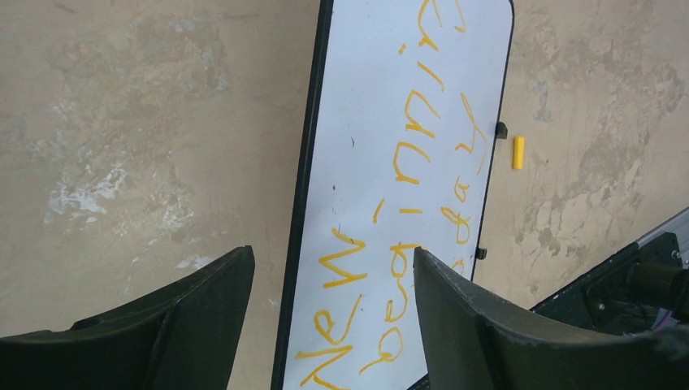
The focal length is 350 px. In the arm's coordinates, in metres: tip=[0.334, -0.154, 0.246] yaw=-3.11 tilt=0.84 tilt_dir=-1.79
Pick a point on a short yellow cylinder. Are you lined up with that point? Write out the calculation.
Short yellow cylinder: pixel (517, 158)
Going straight down, the gripper lands at: (310, 238)
Error right in the image ≈ 0.303 m
Error up in the image ≈ 0.068 m
Image right, in the arm's axes = (cos(yaw), sin(yaw)) = (cos(-3.11), sin(-3.11)) = (-1.000, -0.032)
Image up, in the arm's axes = (-sin(yaw), cos(yaw)) = (0.032, -1.000)
Move = error right * image right + error up * image up = 0.303 * (-1.000, -0.032) + 0.068 * (0.032, -1.000) = (-0.301, -0.078) m
New position = tip + move = (0.334, -0.154) + (-0.301, -0.078) = (0.033, -0.232) m
Distance to move = sqrt((-0.301)^2 + (-0.078)^2) = 0.311 m
Lined up (within 0.02 m)? 0.311 >= 0.02, so no
